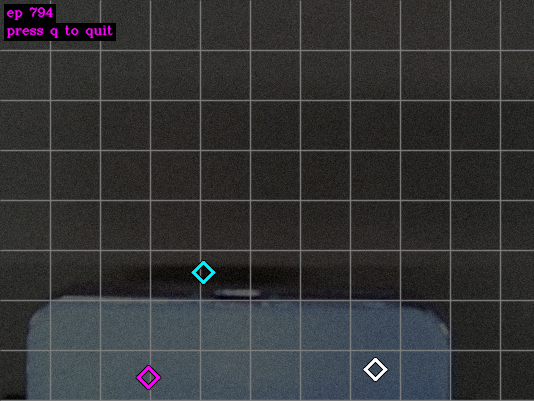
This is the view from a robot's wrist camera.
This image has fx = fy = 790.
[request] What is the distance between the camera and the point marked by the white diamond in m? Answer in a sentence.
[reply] Its depth is about 0.134 m.
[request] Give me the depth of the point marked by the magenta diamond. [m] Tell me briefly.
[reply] Looks like 0.135 m.
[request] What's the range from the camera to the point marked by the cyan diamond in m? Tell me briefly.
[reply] About 0.174 m.
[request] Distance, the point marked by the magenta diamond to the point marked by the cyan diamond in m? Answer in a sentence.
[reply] The distance is about 0.041 m.
